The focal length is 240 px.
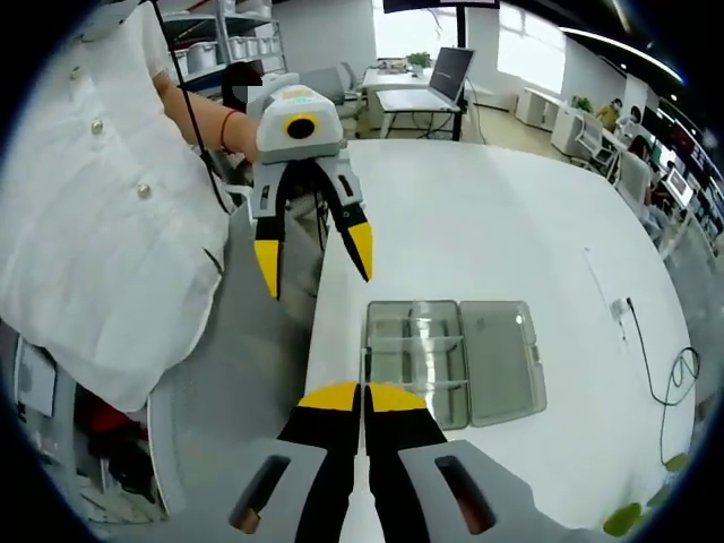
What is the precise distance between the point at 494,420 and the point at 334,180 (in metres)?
0.314

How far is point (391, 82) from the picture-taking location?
5.428 feet

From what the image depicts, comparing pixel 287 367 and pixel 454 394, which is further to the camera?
pixel 287 367

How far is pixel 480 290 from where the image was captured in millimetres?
352

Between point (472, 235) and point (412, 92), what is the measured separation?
0.803m

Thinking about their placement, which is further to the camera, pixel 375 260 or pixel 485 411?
pixel 375 260

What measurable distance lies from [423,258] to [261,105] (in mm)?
332

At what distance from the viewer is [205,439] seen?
159mm

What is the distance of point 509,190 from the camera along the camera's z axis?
20.01 inches

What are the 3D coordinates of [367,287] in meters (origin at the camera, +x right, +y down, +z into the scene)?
(0.006, 0.017, 0.374)

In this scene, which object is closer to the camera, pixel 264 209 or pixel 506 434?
pixel 264 209

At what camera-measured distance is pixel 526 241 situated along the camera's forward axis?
1.327 feet

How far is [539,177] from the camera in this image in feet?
1.824

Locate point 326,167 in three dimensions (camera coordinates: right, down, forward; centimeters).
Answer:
(-3.5, -10.4, 21.0)

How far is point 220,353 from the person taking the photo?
22.5 cm

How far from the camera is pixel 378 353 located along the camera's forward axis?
12.16 inches

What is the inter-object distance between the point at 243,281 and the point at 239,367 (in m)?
0.109
